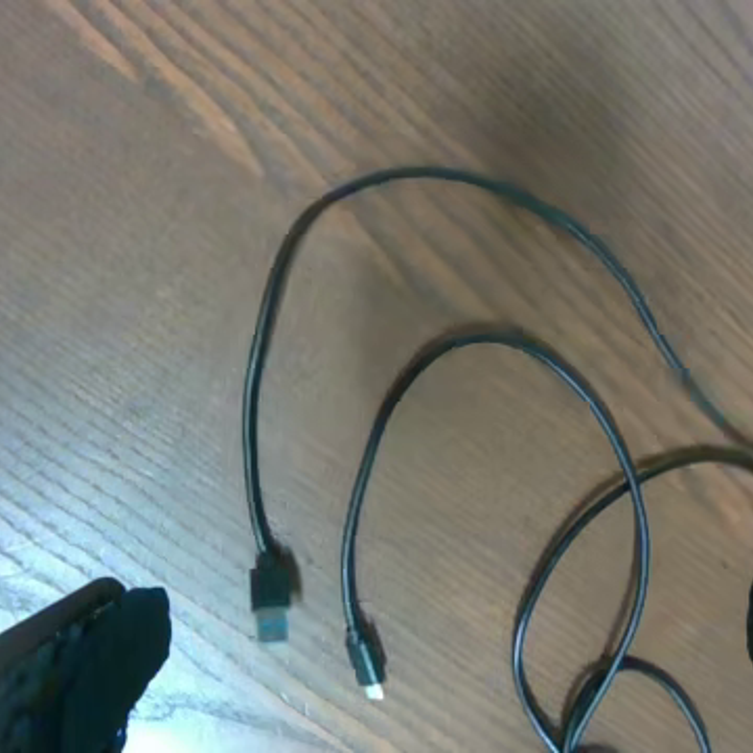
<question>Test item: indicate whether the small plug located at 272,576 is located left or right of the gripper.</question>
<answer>left</answer>
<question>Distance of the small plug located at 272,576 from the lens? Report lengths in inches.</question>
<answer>11.1 inches</answer>
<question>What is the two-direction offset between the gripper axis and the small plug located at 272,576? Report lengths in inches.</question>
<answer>left 3.1 inches; down 5.0 inches</answer>
